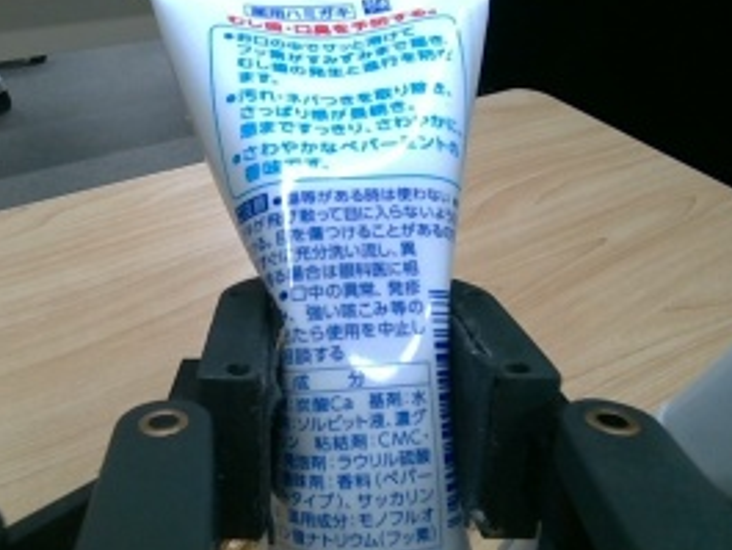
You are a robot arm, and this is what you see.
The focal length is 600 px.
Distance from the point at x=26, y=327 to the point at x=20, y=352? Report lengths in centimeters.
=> 1.5 cm
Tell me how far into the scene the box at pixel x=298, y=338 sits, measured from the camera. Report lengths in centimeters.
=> I can't see the box here.
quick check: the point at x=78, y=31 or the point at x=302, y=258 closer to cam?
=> the point at x=302, y=258
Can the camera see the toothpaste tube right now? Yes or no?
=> yes
